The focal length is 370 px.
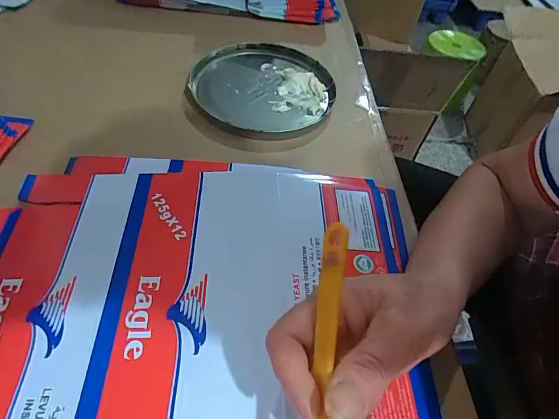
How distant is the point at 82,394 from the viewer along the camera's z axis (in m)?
0.210

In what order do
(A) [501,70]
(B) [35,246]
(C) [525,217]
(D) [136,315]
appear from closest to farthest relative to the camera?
(D) [136,315] < (B) [35,246] < (C) [525,217] < (A) [501,70]

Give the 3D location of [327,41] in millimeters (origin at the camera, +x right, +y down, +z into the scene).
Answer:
(71, -246, 539)

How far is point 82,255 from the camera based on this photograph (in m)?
0.260

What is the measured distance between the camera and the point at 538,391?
355 mm

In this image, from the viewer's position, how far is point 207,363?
0.219m

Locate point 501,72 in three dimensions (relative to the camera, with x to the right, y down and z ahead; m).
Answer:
(0.917, -0.566, 1.520)

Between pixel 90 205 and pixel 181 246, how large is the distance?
8.6 centimetres

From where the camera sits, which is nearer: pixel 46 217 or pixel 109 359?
pixel 109 359

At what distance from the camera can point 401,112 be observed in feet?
3.419

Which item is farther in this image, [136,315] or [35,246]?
[35,246]

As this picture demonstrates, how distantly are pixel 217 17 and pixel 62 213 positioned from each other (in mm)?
384

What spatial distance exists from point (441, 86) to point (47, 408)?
3.482 feet

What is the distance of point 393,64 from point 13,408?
0.927 meters

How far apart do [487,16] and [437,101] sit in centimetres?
125.4

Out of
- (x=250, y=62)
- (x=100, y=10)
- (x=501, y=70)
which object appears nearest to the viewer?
(x=250, y=62)

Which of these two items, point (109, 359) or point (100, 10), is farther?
point (100, 10)

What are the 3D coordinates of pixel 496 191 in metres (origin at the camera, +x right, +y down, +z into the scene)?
(0.192, -0.016, 0.328)

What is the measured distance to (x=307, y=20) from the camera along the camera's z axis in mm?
543

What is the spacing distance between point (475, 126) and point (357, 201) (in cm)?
156.5

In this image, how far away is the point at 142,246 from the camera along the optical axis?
0.879 ft

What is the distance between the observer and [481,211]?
311mm

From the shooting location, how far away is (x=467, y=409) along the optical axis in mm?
245
